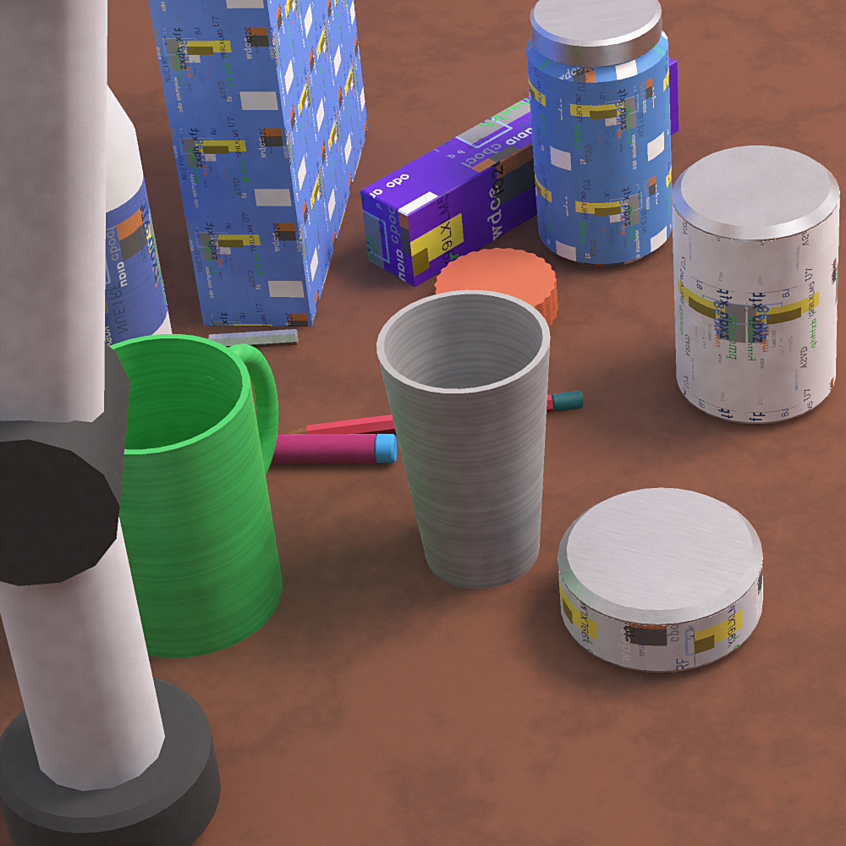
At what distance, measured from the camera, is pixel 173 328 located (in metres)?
1.248

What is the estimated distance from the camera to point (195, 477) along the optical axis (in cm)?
100.2

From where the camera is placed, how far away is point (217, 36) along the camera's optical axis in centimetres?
114.1

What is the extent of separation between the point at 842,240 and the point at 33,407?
550mm

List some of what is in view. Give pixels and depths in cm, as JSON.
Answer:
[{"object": "jar", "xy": [601, 129], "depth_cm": 120.1}, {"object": "cup", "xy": [471, 431], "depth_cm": 101.2}]

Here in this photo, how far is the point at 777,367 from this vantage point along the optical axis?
1123 millimetres

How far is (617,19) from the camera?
119.0 cm

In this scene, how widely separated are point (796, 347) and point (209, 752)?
0.335m

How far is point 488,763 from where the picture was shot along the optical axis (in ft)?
3.262

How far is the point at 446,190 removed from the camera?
1.245 meters

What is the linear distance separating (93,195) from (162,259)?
1.628 feet

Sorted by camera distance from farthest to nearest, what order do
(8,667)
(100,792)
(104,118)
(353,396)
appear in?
(353,396)
(8,667)
(100,792)
(104,118)

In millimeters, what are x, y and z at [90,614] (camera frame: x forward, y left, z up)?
(901, 120, -69)

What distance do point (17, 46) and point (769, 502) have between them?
47.1 centimetres

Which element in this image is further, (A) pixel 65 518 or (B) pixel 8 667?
(B) pixel 8 667

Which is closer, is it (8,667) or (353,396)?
(8,667)

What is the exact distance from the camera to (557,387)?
1184 millimetres

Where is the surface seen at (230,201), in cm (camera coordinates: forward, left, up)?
(119.7, 9.2, 10.6)
